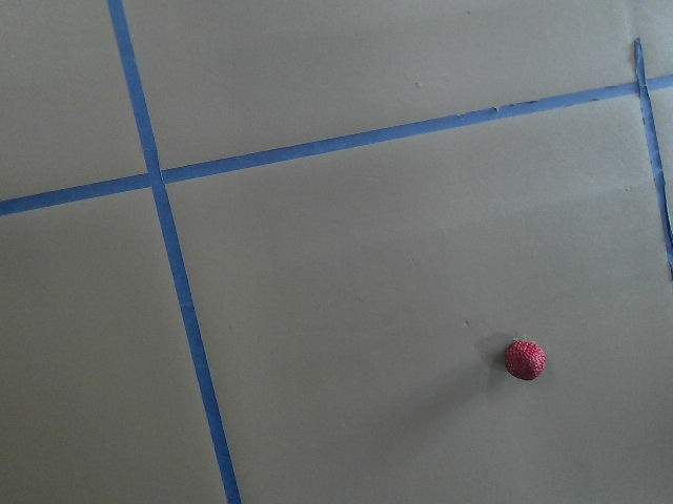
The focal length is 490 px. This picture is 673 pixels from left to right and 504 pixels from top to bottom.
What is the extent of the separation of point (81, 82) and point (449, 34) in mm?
273

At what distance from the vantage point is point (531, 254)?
39.6 cm

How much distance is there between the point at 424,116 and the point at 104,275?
0.866 ft

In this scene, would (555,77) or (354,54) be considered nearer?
(354,54)

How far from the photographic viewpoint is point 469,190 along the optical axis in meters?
0.386

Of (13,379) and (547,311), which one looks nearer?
(13,379)

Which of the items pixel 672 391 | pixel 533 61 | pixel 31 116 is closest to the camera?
pixel 31 116

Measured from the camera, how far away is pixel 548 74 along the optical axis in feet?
1.293

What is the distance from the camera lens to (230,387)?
361 mm

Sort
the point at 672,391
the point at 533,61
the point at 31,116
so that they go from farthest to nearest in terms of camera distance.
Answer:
the point at 672,391
the point at 533,61
the point at 31,116

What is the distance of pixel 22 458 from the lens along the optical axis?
1.110 feet

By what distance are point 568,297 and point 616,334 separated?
0.055 m

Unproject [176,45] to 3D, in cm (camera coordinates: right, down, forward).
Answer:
(-11.5, -15.0, 34.9)

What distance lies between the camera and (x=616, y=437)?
0.412m

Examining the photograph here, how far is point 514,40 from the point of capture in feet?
1.276

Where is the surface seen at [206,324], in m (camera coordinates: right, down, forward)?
(-0.095, 0.051, 0.357)

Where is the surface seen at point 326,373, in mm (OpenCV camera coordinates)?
(-8, 90, 372)

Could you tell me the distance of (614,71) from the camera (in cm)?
40.3

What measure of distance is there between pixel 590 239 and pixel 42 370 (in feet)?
1.408

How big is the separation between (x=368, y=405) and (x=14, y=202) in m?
0.293

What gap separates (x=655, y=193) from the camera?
41.2cm

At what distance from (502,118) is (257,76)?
193mm

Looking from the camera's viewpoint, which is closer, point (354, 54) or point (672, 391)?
point (354, 54)
